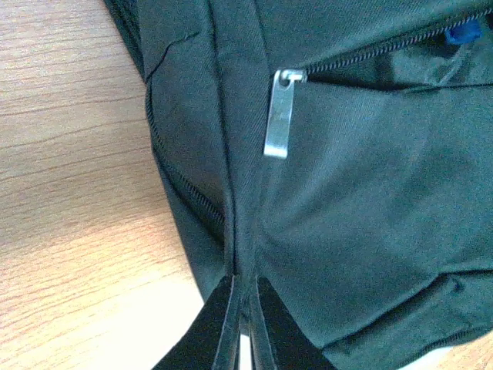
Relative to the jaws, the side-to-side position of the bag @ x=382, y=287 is 3.9 inches to the right.
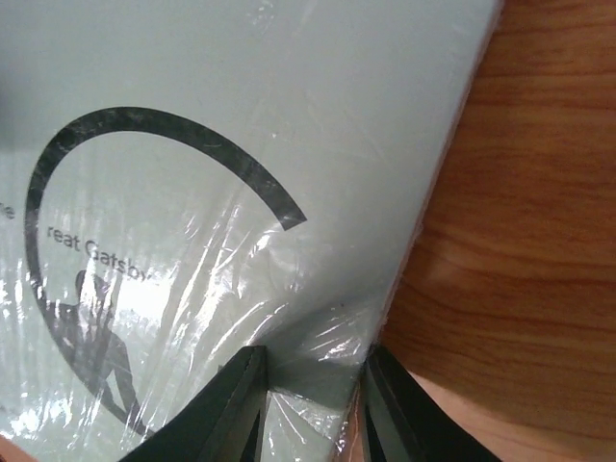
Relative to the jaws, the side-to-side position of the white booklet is 0.9 inches to the left.
